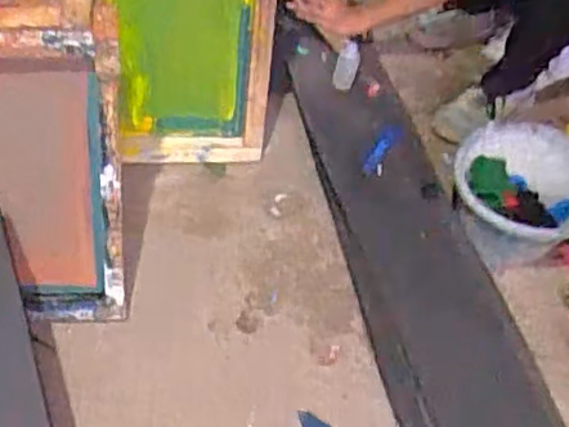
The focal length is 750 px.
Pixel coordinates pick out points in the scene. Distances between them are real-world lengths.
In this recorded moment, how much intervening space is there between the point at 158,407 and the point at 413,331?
0.42 meters

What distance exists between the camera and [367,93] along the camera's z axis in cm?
141.9

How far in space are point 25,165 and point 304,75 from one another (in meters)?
0.59

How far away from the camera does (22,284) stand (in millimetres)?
1106

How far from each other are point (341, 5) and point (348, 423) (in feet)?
2.52

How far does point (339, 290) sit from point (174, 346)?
289 mm

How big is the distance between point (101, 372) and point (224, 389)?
18.8 cm

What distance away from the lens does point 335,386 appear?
3.780 ft

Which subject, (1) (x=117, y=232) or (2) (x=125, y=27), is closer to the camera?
(1) (x=117, y=232)

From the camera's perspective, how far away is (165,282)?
119.3 centimetres

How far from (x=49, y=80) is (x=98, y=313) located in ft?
1.22

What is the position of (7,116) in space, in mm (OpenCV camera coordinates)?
(-377, -133, 986)

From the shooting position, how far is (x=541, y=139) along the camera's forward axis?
1.32 metres

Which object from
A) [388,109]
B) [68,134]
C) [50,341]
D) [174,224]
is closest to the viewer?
[68,134]

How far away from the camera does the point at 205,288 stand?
1.20 m

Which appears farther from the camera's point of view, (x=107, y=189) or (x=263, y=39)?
(x=263, y=39)

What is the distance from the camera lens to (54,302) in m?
1.12

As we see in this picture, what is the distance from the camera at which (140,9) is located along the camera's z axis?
118.0 cm

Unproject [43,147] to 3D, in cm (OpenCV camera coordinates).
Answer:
(-33.5, -9.2, 101.4)

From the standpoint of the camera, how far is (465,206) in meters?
1.20

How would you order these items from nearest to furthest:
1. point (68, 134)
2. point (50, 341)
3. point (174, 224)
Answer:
1. point (68, 134)
2. point (50, 341)
3. point (174, 224)

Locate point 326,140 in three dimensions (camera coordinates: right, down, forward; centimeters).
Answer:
(7.2, -13.2, 139.9)

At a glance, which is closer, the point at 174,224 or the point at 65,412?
the point at 65,412
